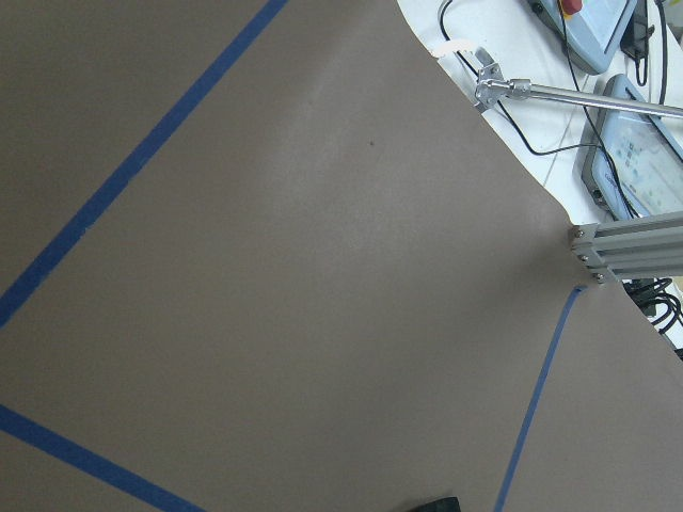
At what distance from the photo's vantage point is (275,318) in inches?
13.12

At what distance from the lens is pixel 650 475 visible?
57.3 centimetres

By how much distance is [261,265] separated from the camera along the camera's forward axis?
0.33 metres

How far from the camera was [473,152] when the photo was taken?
18.18 inches

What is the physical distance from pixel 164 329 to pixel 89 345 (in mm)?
41

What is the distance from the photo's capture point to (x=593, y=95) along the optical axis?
710 millimetres

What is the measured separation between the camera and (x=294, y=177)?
0.35 meters

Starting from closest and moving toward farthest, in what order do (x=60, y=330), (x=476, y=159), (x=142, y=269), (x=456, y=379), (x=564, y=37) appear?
(x=60, y=330) → (x=142, y=269) → (x=456, y=379) → (x=476, y=159) → (x=564, y=37)

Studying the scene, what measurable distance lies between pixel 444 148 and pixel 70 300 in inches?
12.49

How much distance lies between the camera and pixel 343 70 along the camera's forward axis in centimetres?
38.8

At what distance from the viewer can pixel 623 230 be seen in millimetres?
489

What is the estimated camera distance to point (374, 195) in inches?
15.45

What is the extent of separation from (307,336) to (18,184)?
0.19 m

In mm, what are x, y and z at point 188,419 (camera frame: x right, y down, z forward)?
(-92, 96, 296)

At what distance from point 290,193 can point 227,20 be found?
0.407 ft

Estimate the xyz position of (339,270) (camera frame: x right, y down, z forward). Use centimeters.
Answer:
(-0.2, 0.9, 36.7)

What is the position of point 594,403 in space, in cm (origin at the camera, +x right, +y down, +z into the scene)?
(26.9, 15.4, 52.6)

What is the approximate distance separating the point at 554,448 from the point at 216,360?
0.35 meters

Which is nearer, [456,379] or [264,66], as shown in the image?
[264,66]

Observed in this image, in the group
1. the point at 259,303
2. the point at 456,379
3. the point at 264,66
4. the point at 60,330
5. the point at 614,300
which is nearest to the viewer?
the point at 60,330

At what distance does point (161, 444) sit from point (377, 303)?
0.18 meters

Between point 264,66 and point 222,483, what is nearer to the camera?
point 222,483

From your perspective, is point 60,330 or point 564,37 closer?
point 60,330
